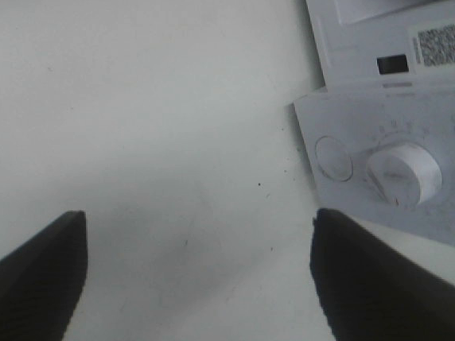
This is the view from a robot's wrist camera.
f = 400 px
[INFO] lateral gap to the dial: Right by 114 mm
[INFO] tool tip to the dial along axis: 95 mm
